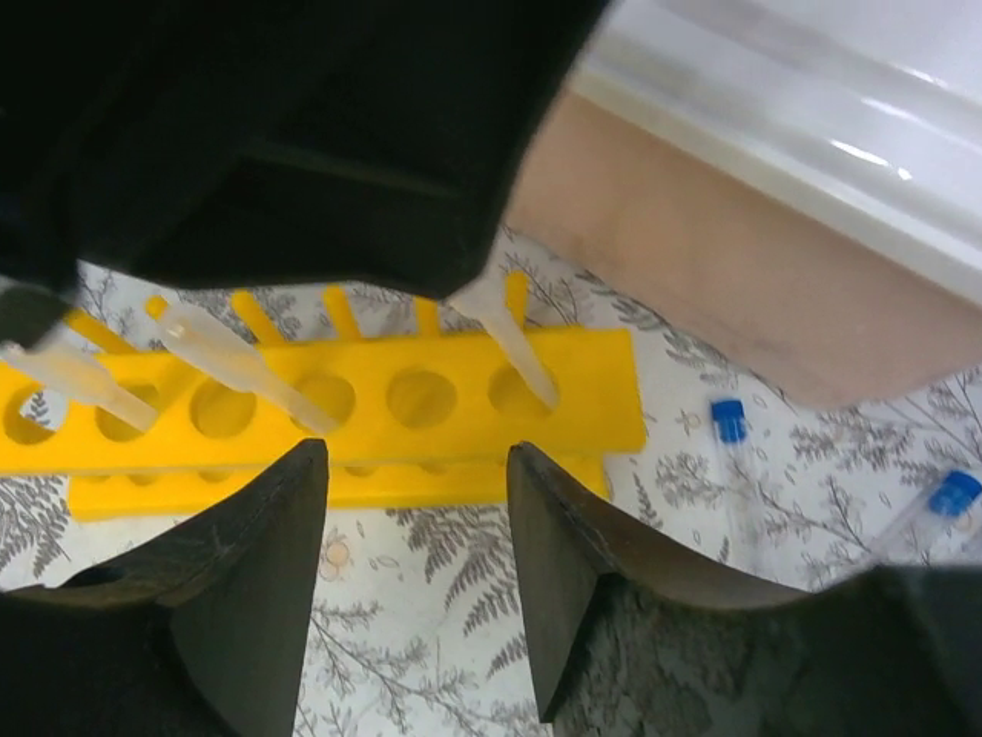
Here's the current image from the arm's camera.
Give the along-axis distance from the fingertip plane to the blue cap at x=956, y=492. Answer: 0.049 m
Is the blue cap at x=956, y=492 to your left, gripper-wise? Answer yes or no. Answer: no
